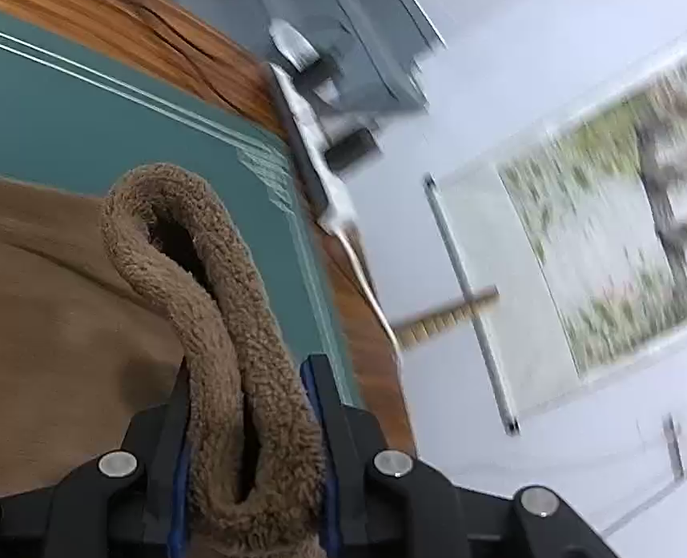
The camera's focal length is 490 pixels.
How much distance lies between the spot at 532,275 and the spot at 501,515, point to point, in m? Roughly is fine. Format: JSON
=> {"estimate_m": 1.36}
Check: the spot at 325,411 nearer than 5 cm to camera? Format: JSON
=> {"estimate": false}
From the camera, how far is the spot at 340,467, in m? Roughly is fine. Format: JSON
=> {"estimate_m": 0.08}
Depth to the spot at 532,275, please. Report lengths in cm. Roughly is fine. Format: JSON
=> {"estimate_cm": 134}
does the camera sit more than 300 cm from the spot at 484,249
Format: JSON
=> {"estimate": false}
